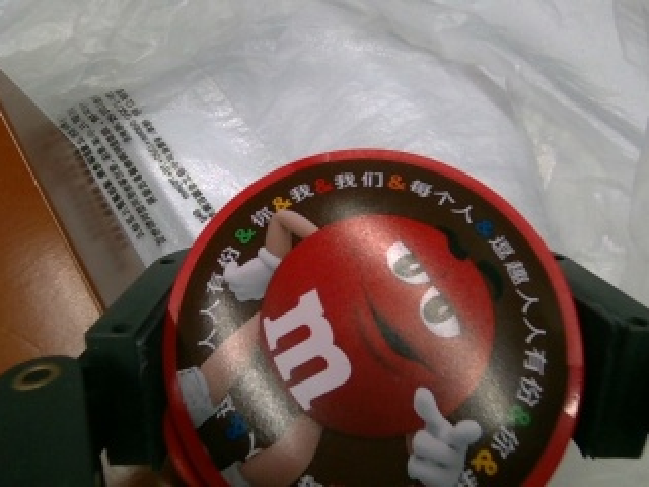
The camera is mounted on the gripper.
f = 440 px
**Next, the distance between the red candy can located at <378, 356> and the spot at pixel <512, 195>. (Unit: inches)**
4.9 in

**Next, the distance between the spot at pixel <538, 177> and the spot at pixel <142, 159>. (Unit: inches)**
5.8 in

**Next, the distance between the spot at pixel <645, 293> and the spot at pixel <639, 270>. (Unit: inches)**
0.3 in

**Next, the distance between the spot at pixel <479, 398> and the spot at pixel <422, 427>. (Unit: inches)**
0.3 in

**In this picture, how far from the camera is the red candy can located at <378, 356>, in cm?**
5.5 cm

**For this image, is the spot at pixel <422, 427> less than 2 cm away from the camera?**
No

